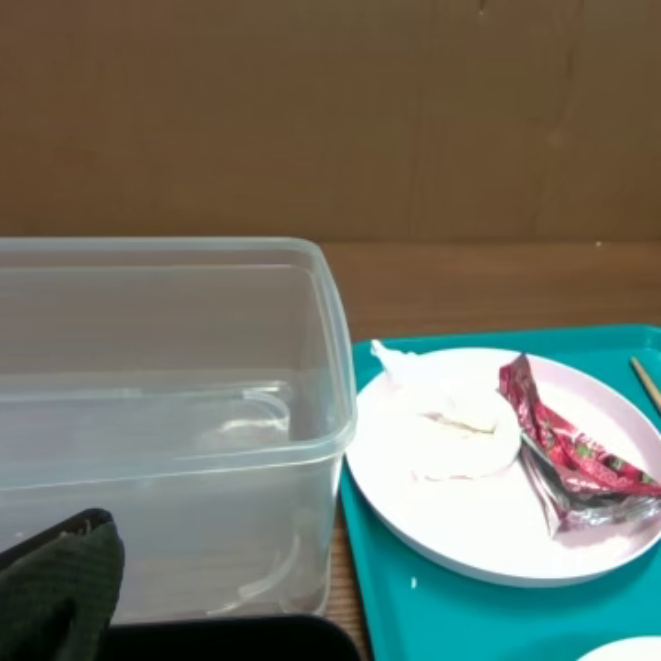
in-plane offset from the tool axis to the teal tray at pixel <441, 616> (mm; count right and up as positive): +15, -158
